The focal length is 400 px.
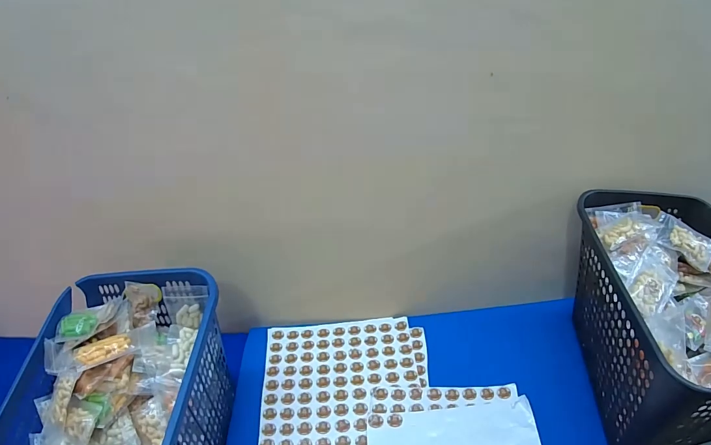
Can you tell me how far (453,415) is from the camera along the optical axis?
2.418 feet

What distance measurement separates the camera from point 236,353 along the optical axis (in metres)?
0.95

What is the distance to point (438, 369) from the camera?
33.48 inches

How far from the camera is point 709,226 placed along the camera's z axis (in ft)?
2.38

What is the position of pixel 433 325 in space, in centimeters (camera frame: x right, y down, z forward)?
(19.8, 25.9, 97.4)

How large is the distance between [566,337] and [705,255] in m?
0.42

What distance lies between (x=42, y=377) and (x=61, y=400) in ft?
0.28

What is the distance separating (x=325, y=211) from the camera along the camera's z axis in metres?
0.85

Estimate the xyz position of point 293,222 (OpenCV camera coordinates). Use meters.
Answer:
(-0.136, 0.000, 0.879)

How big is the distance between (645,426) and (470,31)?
2.622ft

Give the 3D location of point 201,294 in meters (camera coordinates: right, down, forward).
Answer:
(-0.308, 0.136, 0.748)

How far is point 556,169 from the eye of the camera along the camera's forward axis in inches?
31.51

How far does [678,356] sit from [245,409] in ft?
2.80

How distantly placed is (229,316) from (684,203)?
1.25m

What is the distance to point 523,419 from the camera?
2.300ft

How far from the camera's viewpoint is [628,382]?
1.734 feet

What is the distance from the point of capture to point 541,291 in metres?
0.96
